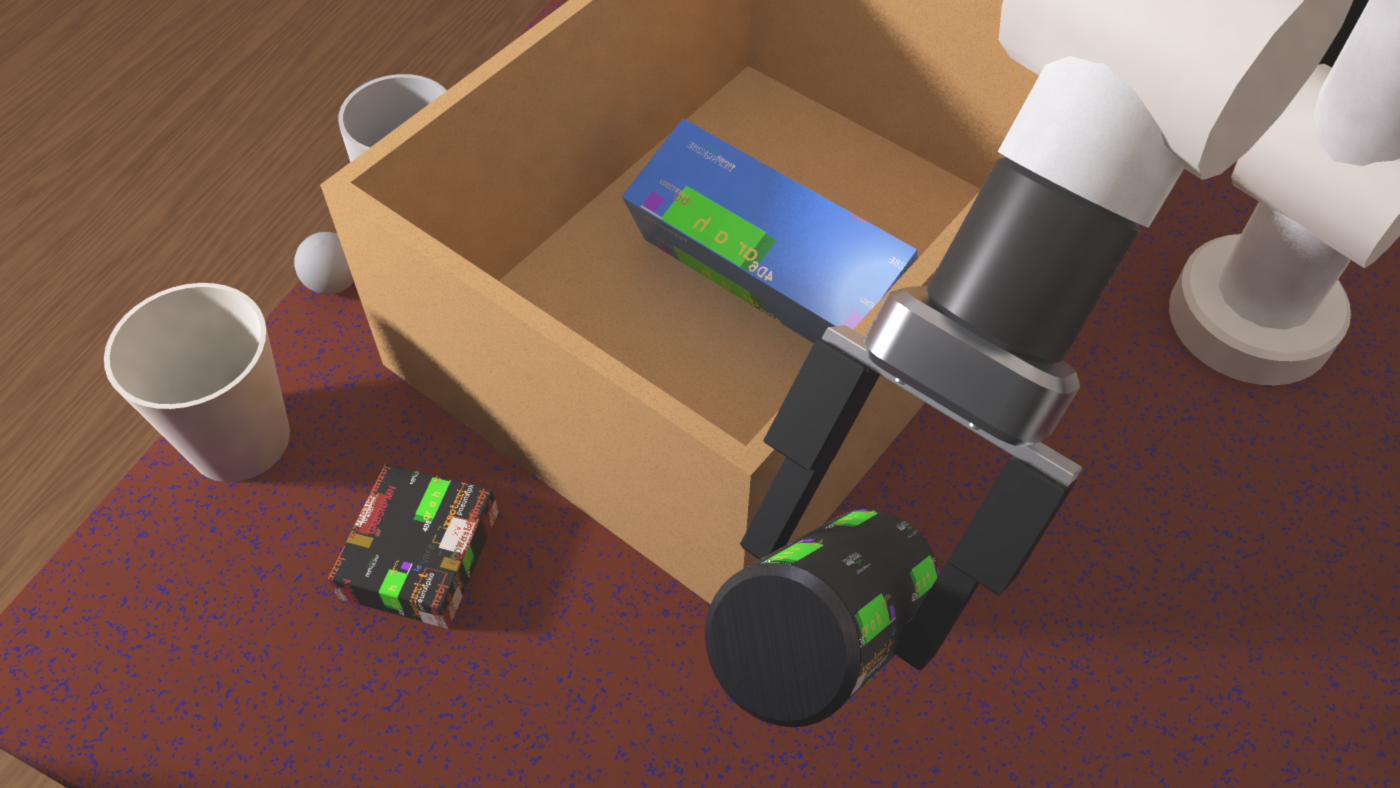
[request] Along the camera's optical axis, how much farther is the cup at (195,364) than the can at (818,616)? (Unit: mm) Just the number.
[reply] 297
[request] Along the camera's optical axis, how much farther is the spot at (171,401) than the spot at (1127,153)? (Unit: mm) Just the number.
[reply] 325
[request] Along the camera's optical axis, how much farther is the spot at (650,515) than the spot at (1017,193)? (Unit: mm) Just the number.
[reply] 239
[request] Along the camera's optical axis, how much farther is the spot at (819,322) than the spot at (587,411)? (Unit: mm) Just the number.
[reply] 127
